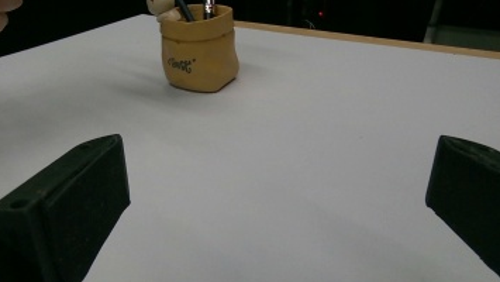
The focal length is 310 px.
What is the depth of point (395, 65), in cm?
35.2
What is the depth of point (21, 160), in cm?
25.2
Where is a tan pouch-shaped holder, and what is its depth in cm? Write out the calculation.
Location: (200, 62)
Edges: (162, 50), (233, 47)
Apparent size = √((233 - 162)² + (50 - 47)²) = 71 px
Physical size ≈ 7.6 cm
Depth = focal length × physical size / apparent size = 310 × 7.6 / 71 = 33.2 cm
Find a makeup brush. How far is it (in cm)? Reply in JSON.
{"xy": [182, 3], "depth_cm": 31.5}
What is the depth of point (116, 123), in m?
0.291
